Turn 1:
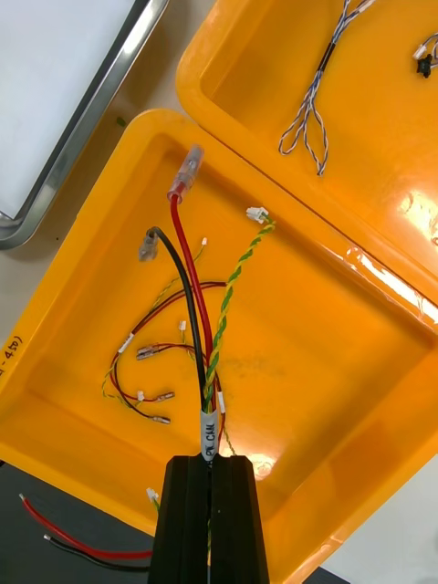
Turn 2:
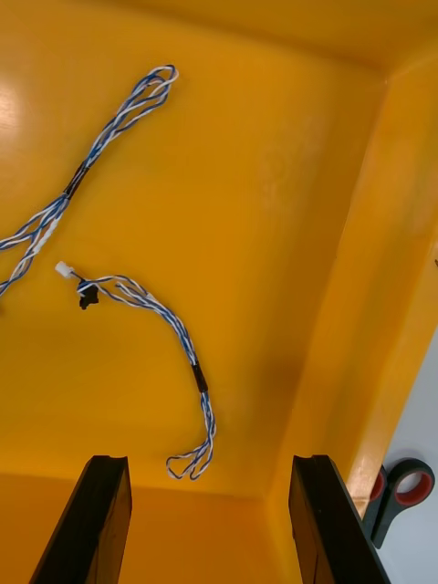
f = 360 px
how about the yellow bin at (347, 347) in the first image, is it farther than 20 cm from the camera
Yes
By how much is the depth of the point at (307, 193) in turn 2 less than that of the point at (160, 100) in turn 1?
9.1 cm
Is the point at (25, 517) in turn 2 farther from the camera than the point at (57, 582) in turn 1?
No
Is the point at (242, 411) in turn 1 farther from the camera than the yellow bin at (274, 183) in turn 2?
Yes
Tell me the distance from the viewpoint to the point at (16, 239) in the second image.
18.3 cm
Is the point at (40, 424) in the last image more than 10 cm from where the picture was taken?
Yes
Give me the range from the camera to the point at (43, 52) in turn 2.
16.1 cm
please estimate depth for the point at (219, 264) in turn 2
19.7 cm
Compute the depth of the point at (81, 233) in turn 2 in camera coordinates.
18.6 cm
